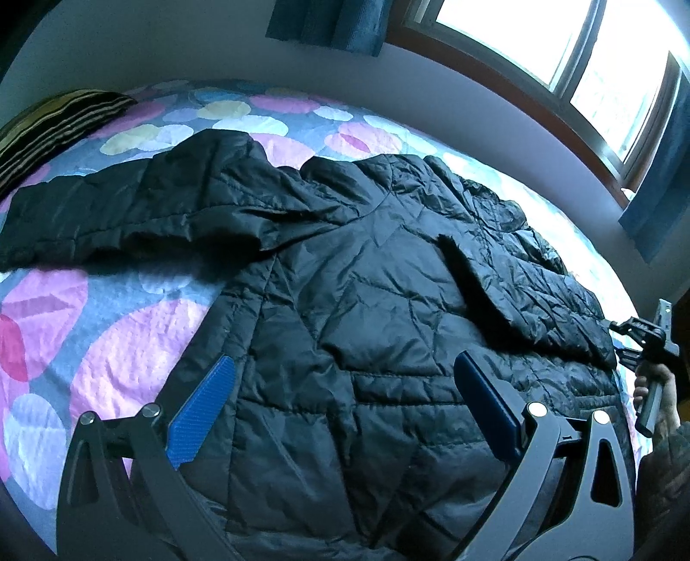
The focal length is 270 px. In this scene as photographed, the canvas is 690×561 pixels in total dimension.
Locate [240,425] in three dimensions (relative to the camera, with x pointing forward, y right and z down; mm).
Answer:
(101, -47, 65)

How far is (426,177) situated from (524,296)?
198mm

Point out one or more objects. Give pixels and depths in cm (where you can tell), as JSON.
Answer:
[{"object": "bedspread", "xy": [108, 345]}, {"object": "window", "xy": [561, 52]}, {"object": "large black quilted jacket", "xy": [345, 294], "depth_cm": 17.3}, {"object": "striped pillow", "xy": [52, 125]}]

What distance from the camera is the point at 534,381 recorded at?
0.581 feet

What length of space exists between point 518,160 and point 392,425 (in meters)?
0.83

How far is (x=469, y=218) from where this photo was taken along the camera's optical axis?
0.33 m

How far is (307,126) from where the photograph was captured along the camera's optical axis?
1.296ft

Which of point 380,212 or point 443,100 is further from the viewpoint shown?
point 443,100

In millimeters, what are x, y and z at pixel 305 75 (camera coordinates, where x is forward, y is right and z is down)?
(542, -100, -538)

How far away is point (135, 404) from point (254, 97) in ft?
1.86

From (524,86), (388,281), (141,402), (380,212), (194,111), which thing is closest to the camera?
(141,402)

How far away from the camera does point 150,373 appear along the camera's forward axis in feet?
0.39

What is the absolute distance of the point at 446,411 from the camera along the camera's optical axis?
117 millimetres

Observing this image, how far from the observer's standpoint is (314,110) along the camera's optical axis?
45.7 centimetres

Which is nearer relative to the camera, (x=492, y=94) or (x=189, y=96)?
(x=189, y=96)

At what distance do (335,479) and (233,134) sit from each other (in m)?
0.28

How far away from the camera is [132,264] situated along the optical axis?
15.4 cm

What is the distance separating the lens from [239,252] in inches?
7.04
